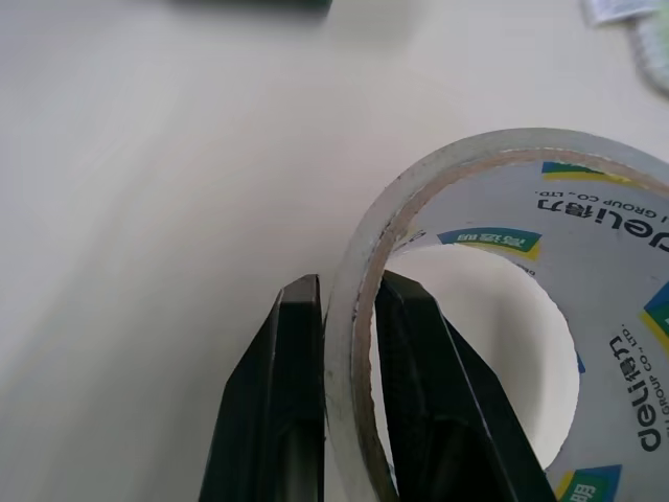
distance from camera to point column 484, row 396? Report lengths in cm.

6.1 cm

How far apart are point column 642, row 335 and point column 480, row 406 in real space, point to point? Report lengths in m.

0.065 m

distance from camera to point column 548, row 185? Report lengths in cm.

8.7 cm

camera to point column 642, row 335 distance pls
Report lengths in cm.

9.7 cm

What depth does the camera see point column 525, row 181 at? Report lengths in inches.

3.4 in

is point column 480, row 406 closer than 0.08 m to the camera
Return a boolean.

True

